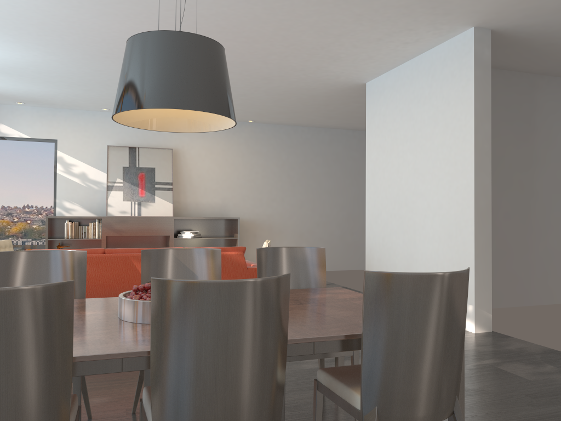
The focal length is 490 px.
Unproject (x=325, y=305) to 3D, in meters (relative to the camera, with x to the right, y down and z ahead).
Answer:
(0.23, 0.51, 2.50)

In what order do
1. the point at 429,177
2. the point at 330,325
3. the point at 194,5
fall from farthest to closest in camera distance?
the point at 429,177
the point at 194,5
the point at 330,325

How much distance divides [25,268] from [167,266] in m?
0.77

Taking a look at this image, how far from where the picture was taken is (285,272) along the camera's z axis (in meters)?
3.21

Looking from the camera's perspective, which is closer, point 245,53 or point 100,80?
point 245,53

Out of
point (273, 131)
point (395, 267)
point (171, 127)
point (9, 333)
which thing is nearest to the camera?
point (9, 333)

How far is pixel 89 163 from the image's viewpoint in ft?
29.9

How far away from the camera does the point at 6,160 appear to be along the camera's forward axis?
874 cm

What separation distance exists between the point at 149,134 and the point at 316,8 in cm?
570

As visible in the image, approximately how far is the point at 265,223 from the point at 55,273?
754 cm

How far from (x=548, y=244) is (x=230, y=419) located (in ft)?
20.9

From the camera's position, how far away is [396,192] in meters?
6.33

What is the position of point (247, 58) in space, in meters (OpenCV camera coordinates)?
(-0.41, -1.85, 6.09)

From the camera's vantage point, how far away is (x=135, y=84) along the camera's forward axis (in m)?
2.04

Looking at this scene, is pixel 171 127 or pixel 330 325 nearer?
pixel 330 325

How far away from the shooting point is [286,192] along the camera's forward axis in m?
10.4

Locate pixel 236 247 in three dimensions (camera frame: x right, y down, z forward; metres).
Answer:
(-0.47, 0.44, 5.14)

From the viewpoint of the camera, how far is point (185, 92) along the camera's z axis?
2.02 metres

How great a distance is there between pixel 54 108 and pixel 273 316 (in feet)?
28.5

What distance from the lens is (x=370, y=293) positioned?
70.4 inches

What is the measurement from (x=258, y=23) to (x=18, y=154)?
599 centimetres

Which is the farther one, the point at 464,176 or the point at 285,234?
the point at 285,234

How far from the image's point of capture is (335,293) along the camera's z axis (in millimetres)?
2911
